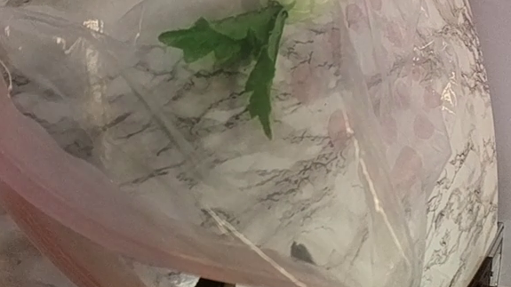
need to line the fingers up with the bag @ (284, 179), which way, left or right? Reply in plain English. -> For the bag @ (284, 179), it's right.
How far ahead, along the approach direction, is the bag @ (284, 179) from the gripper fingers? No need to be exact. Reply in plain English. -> 7 cm in the pointing direction.
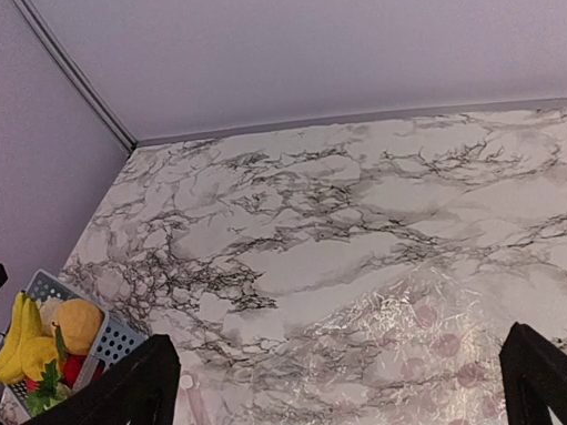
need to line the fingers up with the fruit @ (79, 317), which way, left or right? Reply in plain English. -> For the fruit @ (79, 317), it's left.
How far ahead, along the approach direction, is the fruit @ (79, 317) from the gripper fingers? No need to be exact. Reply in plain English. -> 19 cm in the pointing direction.
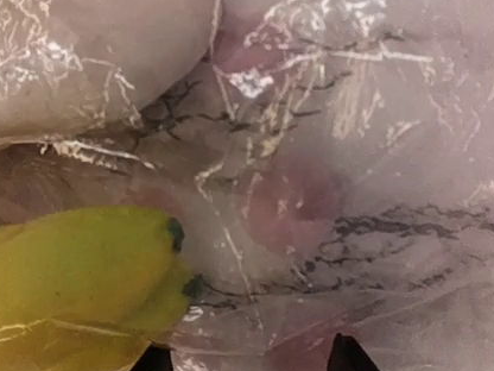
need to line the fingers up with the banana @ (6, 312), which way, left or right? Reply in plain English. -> For the banana @ (6, 312), it's left.
